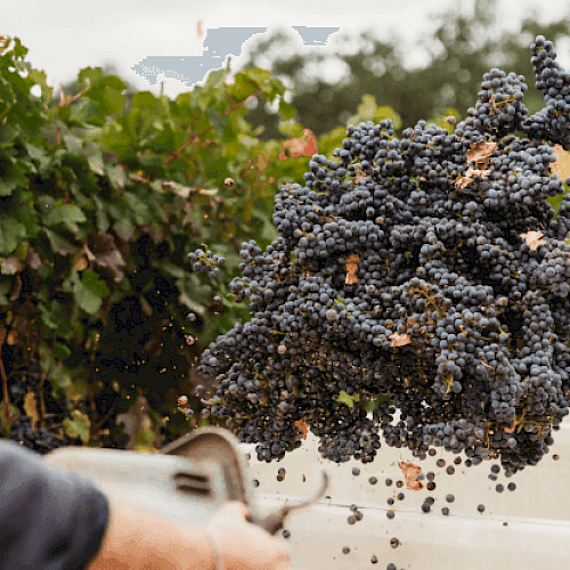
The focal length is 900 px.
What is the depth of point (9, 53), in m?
1.469
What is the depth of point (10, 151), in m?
1.457
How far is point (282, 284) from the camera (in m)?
1.125
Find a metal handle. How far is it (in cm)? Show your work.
Pixel: (285, 510)
Opposite edges: (261, 527), (327, 482)
Apparent size = √((327 − 261)² + (527 − 482)²) = 80 px
True size ≈ 9.0 cm
Distance from the camera = focal length × true size ÷ apparent size = 900 × 9.0 ÷ 80 = 101.2 cm
